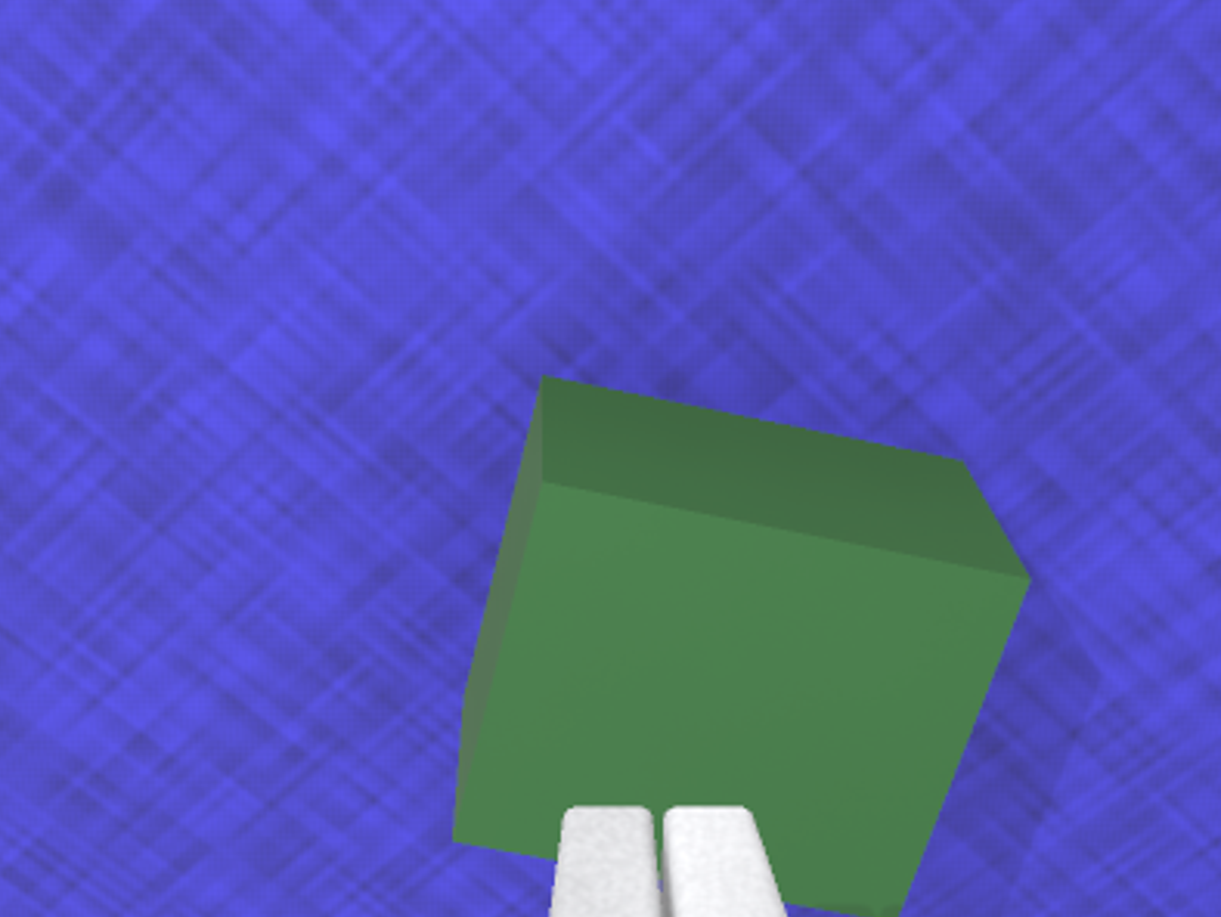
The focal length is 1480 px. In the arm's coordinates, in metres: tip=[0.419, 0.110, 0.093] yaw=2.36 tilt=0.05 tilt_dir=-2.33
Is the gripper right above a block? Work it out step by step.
Block: at (732, 639)
Where the gripper would land: (629, 645)
Offset right in the image ≈ 0.012 m
Offset up in the image ≈ 0.001 m
Image right, in the arm's axes = (cos(yaw), sin(yaw)) = (cos(2.36), sin(2.36)) = (-0.710, 0.704)
Image up, in the arm's axes = (-sin(yaw), cos(yaw)) = (-0.704, -0.710)
Move = offset right × image right + offset up × image up = 0.012 × (-0.710, 0.704) + 0.001 × (-0.704, -0.710) = (-0.009, 0.008) m
Target = tip + move = (0.419, 0.110) + (-0.009, 0.008) = (0.410, 0.118) m
Length of the move = √((-0.009)² + 0.008²) = 0.012 m
Lined up (within 0.02 m)? 0.012 < 0.02, so yes
